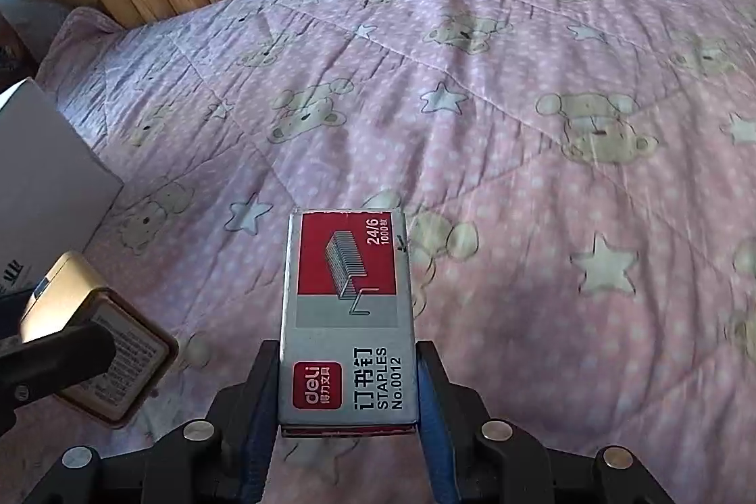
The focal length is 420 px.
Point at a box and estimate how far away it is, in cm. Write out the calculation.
Location: (348, 379)
Edge pixels: (282, 324), (412, 321)
Size in the image = √((412 − 282)² + (324 − 321)²) = 130 px
Physical size ≈ 3.6 cm
Depth = focal length × physical size ÷ size in the image = 420 × 3.6 ÷ 130 = 11.6 cm
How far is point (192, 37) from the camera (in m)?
0.449
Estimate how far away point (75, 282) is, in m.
0.127
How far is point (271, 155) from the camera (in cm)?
24.7
